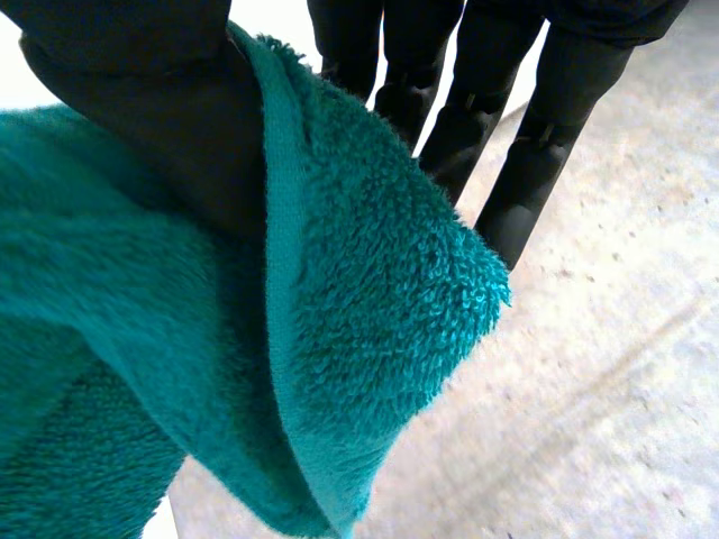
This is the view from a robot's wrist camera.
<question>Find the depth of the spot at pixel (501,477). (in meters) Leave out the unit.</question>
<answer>0.613</answer>
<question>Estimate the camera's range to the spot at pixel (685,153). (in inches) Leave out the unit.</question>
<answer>33.0</answer>
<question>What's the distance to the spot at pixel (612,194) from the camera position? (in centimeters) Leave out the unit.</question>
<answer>83.2</answer>
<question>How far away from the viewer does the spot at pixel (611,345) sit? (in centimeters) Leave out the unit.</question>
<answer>67.2</answer>
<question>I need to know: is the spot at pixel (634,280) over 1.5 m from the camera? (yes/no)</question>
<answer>No.</answer>
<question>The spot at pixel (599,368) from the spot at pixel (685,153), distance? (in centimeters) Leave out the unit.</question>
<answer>49.1</answer>
